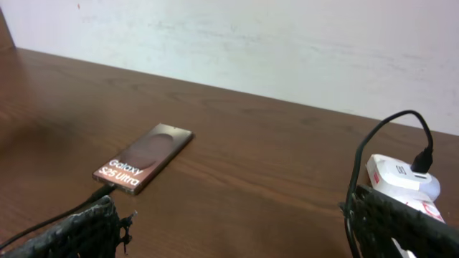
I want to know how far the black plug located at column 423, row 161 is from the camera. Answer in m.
It's about 0.289 meters away.
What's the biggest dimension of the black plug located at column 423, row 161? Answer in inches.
It's 1.3 inches long.
